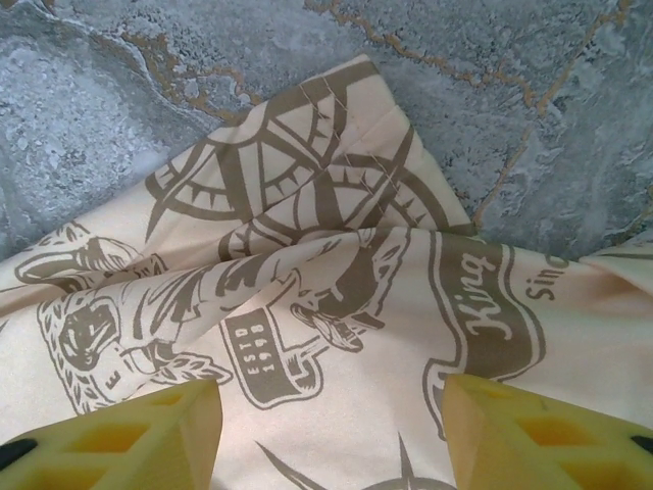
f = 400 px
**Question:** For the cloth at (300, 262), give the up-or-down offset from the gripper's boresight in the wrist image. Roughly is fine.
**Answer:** 2 centimeters up.

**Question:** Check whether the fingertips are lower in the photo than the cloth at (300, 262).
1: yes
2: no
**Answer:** 1

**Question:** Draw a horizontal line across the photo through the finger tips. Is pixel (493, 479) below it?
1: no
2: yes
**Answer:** 2

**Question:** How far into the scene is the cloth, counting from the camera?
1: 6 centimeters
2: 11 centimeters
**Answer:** 2

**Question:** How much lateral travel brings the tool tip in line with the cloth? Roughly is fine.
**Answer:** 1 centimeter to the left.

